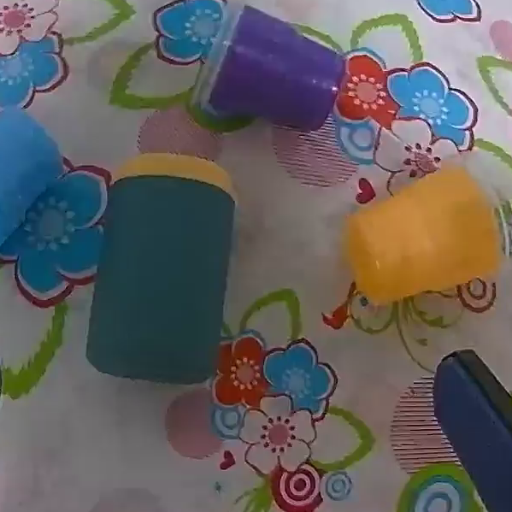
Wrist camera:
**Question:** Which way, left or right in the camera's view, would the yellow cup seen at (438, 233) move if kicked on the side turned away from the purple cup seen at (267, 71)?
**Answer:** Left.

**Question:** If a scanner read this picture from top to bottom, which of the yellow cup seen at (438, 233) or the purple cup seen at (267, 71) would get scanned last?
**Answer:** The yellow cup.

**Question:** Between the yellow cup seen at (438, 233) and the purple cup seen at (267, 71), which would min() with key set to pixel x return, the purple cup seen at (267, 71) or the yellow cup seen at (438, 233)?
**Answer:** The purple cup.

